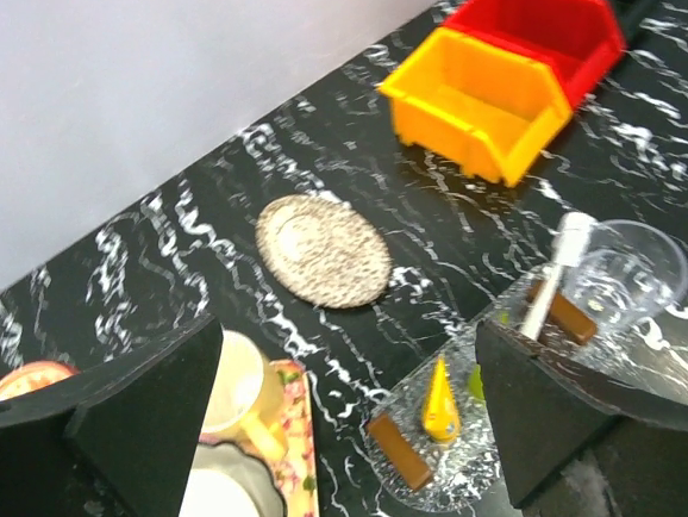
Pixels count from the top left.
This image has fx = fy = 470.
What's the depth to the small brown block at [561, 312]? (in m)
About 0.366 meters
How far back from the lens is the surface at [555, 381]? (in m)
About 0.089 meters
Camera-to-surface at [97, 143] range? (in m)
About 0.543 meters
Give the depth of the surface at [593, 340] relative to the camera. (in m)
About 0.424 meters
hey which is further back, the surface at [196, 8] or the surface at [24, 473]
The surface at [196, 8]
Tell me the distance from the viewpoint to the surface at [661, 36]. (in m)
About 0.581 meters
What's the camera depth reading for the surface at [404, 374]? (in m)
About 0.451 meters
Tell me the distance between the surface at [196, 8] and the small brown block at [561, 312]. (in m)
About 0.478 meters
